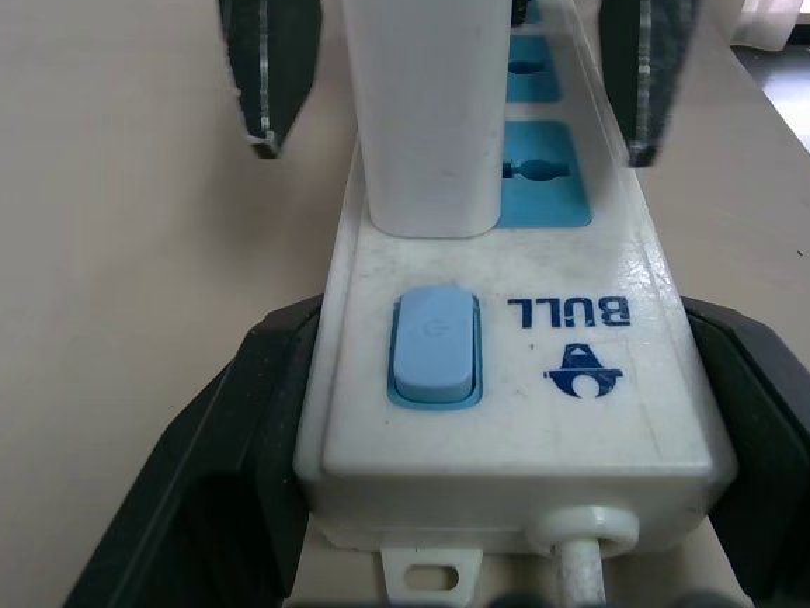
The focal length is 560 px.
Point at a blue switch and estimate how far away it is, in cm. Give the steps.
Pixel: (435, 344)
Edges: (390, 346), (477, 346)
Span in the image = 477 - 390 = 87 px
True span ~ 1.2 cm
Distance = focal length * true span / span in the image = 560 * 1.2 / 87 = 7.7 cm
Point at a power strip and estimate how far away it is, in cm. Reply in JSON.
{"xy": [607, 399], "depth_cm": 7.6}
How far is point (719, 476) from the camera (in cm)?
6.9
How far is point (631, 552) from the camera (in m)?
0.087
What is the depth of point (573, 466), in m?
0.070
